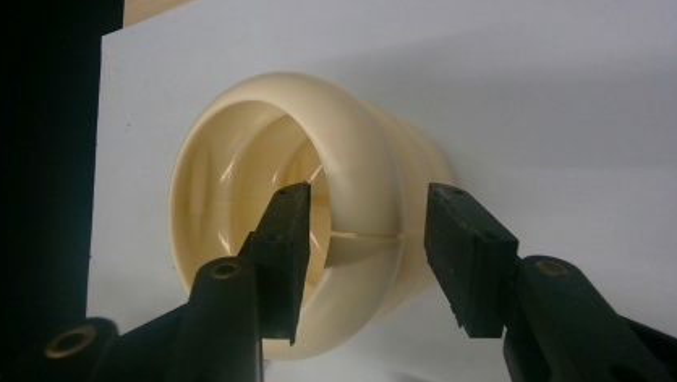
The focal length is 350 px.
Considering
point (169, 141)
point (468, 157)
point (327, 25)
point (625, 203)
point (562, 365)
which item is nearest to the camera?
point (562, 365)

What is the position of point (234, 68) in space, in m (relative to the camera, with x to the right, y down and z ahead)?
(-0.079, -0.092, 0.263)

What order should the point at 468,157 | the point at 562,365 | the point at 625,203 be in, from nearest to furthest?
the point at 562,365, the point at 625,203, the point at 468,157

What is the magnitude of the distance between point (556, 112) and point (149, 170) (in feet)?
1.029

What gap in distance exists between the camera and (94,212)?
37.0 cm

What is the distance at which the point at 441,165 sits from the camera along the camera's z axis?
0.172 meters

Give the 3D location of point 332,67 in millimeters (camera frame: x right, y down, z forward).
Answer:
(-4, -77, 217)

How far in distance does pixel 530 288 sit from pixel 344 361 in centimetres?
16.7

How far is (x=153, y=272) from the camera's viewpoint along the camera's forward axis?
12.25 inches

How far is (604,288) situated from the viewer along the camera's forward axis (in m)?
0.144

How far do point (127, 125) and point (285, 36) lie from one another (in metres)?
0.203

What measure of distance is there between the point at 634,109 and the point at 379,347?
163 mm

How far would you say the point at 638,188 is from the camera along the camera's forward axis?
13.9cm

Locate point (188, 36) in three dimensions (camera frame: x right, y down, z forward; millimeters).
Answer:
(-126, -130, 293)

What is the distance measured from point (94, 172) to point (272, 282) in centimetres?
40.0

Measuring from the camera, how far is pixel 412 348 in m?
0.185

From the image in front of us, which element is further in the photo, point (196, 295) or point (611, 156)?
point (611, 156)

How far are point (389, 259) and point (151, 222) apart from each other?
0.935 feet

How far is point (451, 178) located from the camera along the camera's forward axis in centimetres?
17.5

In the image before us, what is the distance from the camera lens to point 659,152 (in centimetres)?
13.6

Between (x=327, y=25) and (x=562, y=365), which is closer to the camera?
(x=562, y=365)

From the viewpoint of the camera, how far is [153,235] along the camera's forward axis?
0.313 m

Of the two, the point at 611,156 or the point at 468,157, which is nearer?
the point at 611,156
